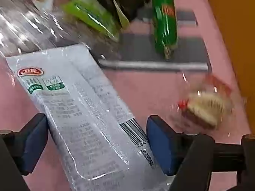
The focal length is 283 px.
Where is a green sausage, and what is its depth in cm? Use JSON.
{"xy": [164, 18], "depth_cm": 24.8}
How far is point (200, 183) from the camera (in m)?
0.068
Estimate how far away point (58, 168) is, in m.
0.176
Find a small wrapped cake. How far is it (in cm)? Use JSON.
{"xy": [206, 106], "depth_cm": 19.2}
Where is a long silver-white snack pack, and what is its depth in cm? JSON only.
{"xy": [79, 108], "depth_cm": 15.3}
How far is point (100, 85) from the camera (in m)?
0.168
